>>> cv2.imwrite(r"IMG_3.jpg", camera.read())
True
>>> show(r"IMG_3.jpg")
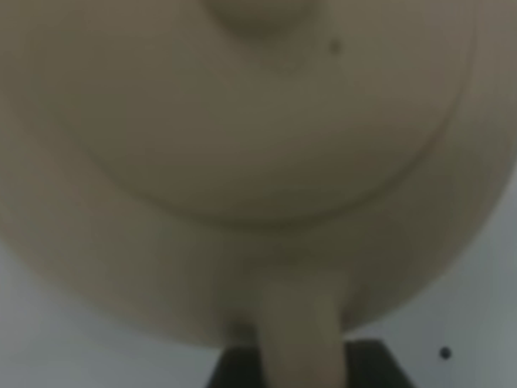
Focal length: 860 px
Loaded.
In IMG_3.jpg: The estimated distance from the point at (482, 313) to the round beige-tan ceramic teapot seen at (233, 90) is 9.0 cm.
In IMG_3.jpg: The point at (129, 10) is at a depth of 18.2 cm.
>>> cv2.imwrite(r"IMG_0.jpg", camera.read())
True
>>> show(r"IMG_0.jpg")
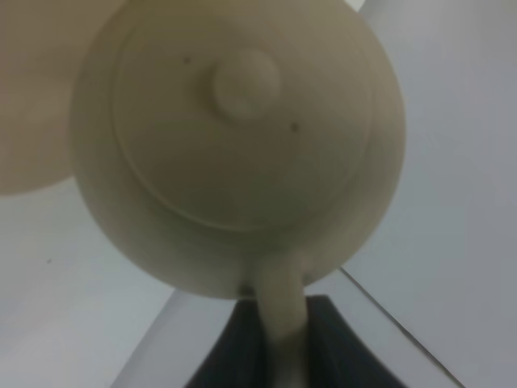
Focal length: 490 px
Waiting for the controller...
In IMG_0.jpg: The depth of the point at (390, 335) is 48.0 cm.
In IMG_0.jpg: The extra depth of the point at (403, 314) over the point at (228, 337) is 37.5 cm.
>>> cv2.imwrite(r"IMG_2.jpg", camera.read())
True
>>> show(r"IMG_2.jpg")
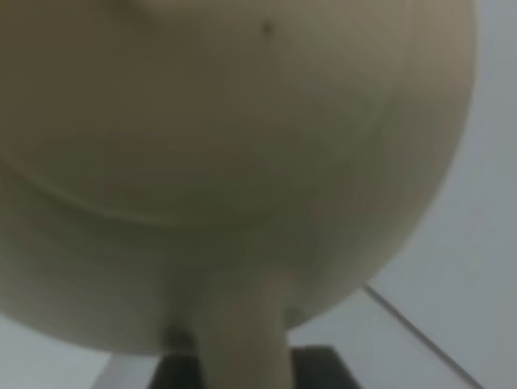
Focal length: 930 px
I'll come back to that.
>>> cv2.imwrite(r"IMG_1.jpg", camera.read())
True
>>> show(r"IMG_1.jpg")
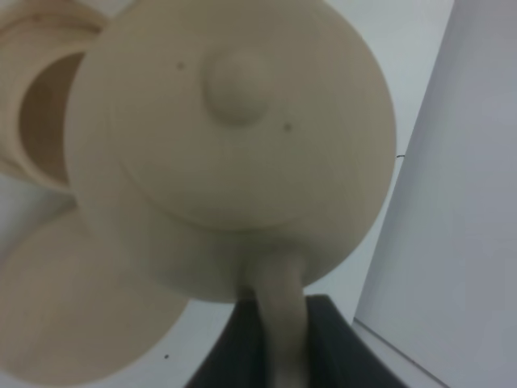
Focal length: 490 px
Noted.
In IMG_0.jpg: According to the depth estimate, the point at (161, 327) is 62.8 cm from the camera.
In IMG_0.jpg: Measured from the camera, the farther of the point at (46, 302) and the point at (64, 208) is the point at (46, 302).
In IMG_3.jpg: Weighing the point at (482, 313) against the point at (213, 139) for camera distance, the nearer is the point at (213, 139).
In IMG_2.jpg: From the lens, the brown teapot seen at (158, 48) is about 11.8 cm away.
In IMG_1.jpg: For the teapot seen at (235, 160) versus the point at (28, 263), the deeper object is the point at (28, 263).
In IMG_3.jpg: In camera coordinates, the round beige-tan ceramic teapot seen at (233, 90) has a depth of 18.6 cm.
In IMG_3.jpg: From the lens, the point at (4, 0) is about 18.2 cm away.
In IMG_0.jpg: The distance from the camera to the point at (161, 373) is 64.1 cm.
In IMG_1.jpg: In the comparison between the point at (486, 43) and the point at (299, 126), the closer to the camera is the point at (299, 126).
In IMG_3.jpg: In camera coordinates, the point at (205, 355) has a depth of 20.2 cm.
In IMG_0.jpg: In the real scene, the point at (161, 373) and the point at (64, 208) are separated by 41.2 cm, point to point.
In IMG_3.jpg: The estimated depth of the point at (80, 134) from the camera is 18.2 cm.
